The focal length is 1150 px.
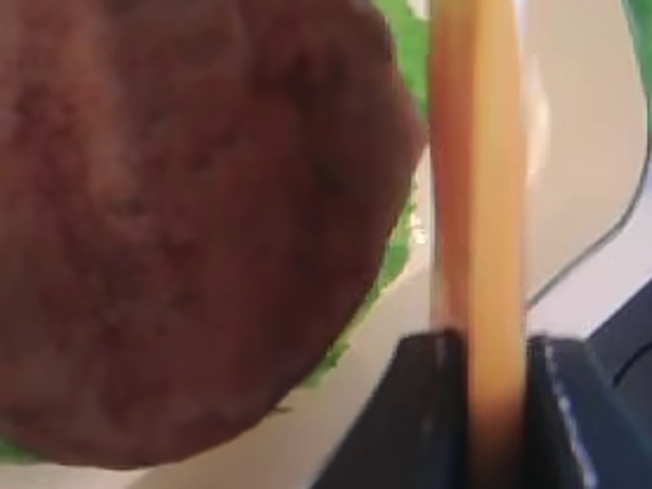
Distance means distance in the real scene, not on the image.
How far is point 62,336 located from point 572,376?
7.5 cm

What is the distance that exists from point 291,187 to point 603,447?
9.1cm

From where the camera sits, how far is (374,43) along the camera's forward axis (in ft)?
0.595

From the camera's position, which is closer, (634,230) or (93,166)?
(93,166)

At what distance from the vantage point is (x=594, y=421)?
96 millimetres

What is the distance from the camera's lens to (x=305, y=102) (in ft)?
0.576

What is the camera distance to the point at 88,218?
0.156 meters

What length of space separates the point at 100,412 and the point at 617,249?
18.0cm

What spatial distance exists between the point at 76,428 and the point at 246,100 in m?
0.049

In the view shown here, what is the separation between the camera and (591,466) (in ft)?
0.293

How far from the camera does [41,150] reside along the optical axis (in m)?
0.151

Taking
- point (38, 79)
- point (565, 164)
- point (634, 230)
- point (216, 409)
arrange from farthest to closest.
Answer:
point (634, 230)
point (565, 164)
point (216, 409)
point (38, 79)

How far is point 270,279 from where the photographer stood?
175 millimetres

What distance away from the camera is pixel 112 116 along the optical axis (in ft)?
0.512

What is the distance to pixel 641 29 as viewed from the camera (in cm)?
28.5

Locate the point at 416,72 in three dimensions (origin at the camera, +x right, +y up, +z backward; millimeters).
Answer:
(17, 32, -213)

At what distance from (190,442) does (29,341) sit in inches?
1.12

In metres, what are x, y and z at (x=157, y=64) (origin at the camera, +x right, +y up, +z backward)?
(-0.023, 0.024, -0.159)

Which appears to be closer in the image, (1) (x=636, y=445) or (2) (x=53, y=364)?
(1) (x=636, y=445)

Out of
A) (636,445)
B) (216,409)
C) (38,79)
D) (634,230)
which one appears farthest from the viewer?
(634,230)

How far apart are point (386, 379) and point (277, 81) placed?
75mm

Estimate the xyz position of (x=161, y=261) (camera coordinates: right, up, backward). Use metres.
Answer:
(-0.022, -0.002, -0.163)

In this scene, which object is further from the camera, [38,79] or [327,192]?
[327,192]
